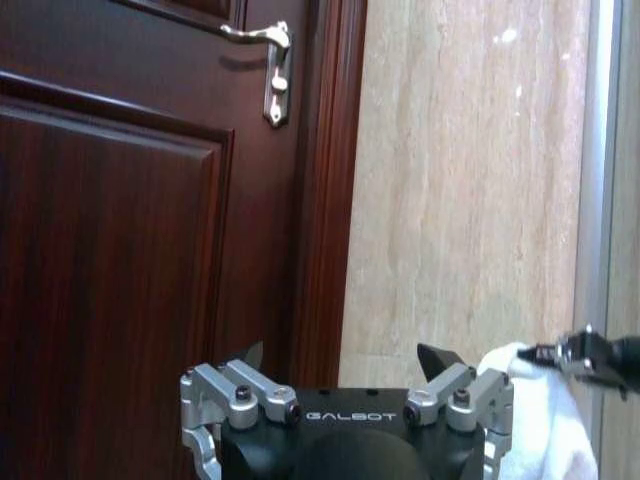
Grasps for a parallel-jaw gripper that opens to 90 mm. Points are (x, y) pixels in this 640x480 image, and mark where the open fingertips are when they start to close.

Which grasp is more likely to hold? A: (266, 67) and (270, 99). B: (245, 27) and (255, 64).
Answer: B

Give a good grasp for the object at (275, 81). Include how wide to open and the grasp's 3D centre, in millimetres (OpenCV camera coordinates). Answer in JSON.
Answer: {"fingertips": [[258, 23], [259, 66]], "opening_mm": 57, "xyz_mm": [-120, -267, 559]}

